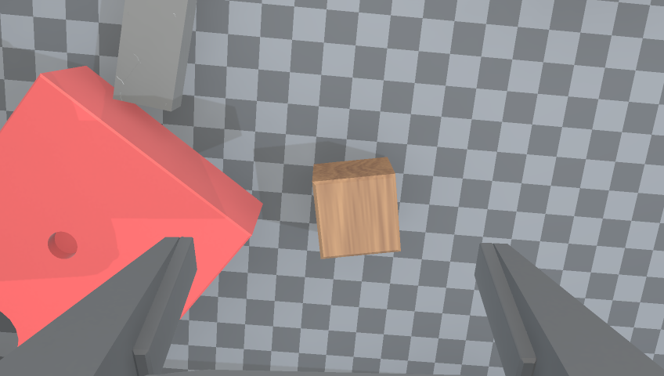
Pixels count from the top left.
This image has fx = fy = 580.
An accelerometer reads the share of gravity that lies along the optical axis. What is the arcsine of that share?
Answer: 74 deg.
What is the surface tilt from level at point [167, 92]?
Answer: 0 deg.
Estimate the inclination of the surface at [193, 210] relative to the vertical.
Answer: 90 deg.
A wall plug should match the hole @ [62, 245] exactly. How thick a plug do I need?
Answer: 0.3 inches.
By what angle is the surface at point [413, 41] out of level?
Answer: 0 deg.
